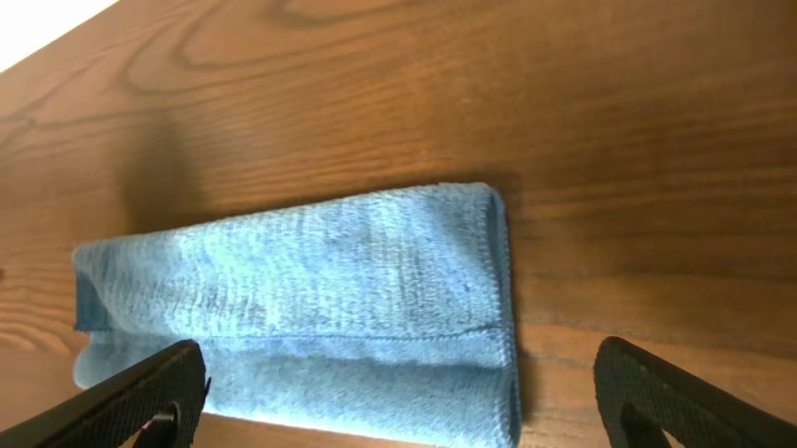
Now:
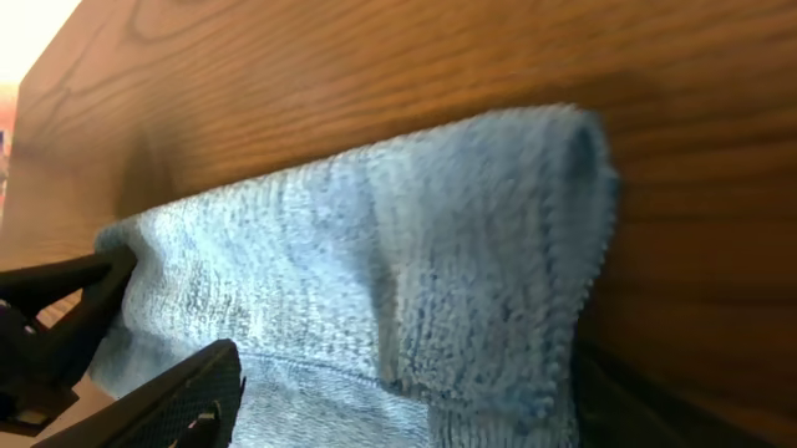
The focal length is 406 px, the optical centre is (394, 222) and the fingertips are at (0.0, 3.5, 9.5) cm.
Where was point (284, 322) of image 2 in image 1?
[298, 310]
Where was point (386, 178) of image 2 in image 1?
[380, 216]
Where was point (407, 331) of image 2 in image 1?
[409, 305]
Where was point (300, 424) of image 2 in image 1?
[310, 374]
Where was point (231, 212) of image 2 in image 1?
[257, 234]
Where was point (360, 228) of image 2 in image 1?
[359, 244]
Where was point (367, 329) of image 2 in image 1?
[367, 308]
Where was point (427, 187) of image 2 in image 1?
[409, 223]
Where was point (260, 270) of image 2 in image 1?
[277, 275]
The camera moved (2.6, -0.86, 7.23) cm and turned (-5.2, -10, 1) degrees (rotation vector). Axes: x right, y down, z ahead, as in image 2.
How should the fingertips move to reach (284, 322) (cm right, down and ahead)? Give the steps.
Same point in image 1: (298, 310)
Lens distortion: small
With the camera's turn undone = (298, 310) rotated by (5.2, 10, -1) degrees = (373, 271)
Parallax in x = 373 - 284 = 89 px
Pixels from centre = 373 - 394 = -21 px
Depth = (focal length × move right - pixels from centre × move ahead) / parallax = (406 × 2.6 - (-21) × 7.23) / 89 = (1055.6 - (-151.83)) / 89 = 1207.43 / 89 = 13.6 cm
Right of the camera = (x - centre x) × depth / focal length = (284 - 394) × 13.6 / 406 = -3.7 cm
Down from the camera = (y - centre y) × depth / focal length = (322 - 222) × 13.6 / 406 = 3.3 cm
From the fingertips = (right, down, depth) - fingertips = (-3.7, 3.3, 13.6) - (0.0, 3.5, 9.5) = (-3.7, -0.2, 4.1) cm
Would closing now pinch that exact spot? no
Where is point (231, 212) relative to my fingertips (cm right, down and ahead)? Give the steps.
Same point in image 1: (257, 234)
Lens distortion: small
With the camera's turn undone = (257, 234) rotated by (5.2, 10, -1) degrees = (332, 199)
Parallax in x = 332 - 231 = 101 px
Pixels from centre = 332 - 394 = -62 px
Depth = (focal length × move right - pixels from centre × move ahead) / parallax = (406 × 2.6 - (-62) × 7.23) / 101 = (1055.6 - (-448.26)) / 101 = 1503.86 / 101 = 14.9 cm
Right of the camera = (x - centre x) × depth / focal length = (231 - 394) × 14.9 / 406 = -6.0 cm
Down from the camera = (y - centre y) × depth / focal length = (212 - 222) × 14.9 / 406 = -0.4 cm
From the fingertips = (right, down, depth) - fingertips = (-6.0, -0.4, 14.9) - (0.0, 3.5, 9.5) = (-6.0, -3.9, 5.4) cm
Would closing now pinch that exact spot? no
